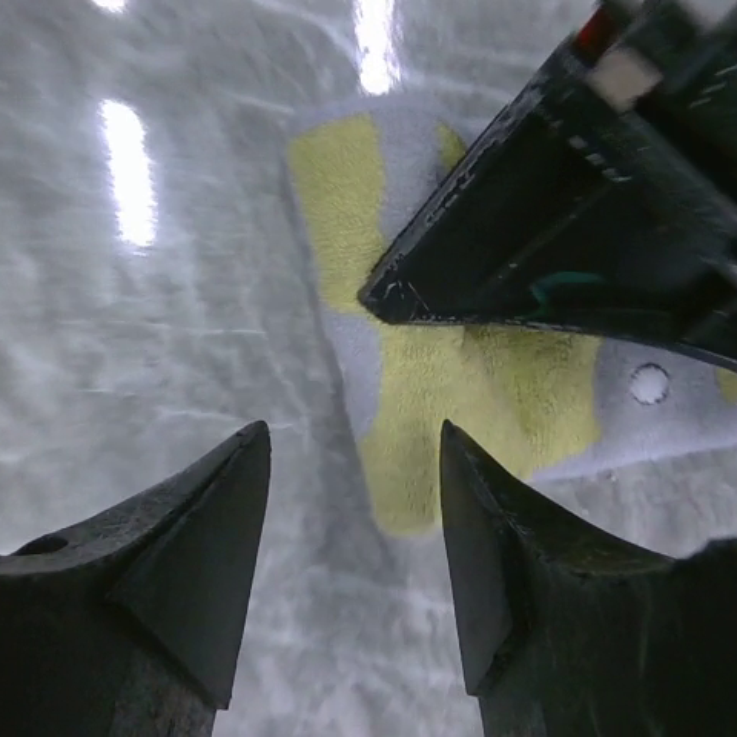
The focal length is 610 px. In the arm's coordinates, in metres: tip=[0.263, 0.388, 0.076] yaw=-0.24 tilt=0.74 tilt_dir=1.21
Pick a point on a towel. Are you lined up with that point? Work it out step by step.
Towel: at (564, 406)
Where the gripper would land, going straight down: (342, 402)
Gap right in the image ≈ 0.076 m
Gap up in the image ≈ -0.004 m
Image right, in the arm's axes = (cos(yaw), sin(yaw)) = (cos(-0.24), sin(-0.24)) = (0.971, -0.238)
Image up, in the arm's axes = (-sin(yaw), cos(yaw)) = (0.238, 0.971)
Move = gap right × image right + gap up × image up = 0.076 × (0.971, -0.238) + (-0.004) × (0.238, 0.971) = (0.073, -0.022) m
Target = tip + move = (0.263, 0.388) + (0.073, -0.022) = (0.336, 0.366) m
Distance to move = √(0.073² + (-0.022)²) = 0.076 m
Lined up (within 0.02 m)? 0.076 ≥ 0.02, so no
